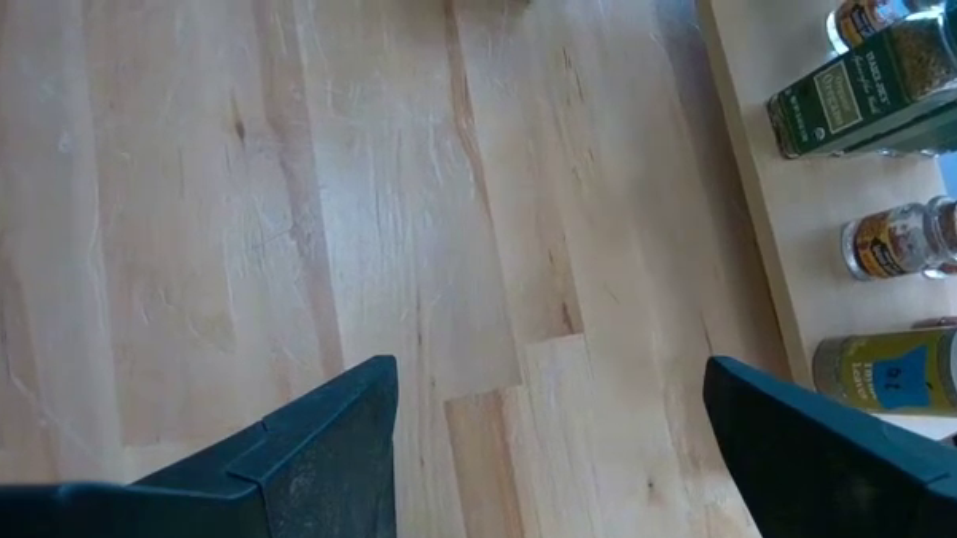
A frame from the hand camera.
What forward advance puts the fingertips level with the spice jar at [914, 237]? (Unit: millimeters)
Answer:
186 millimeters
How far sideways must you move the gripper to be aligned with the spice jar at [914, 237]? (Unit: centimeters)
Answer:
22.2 centimeters to the right
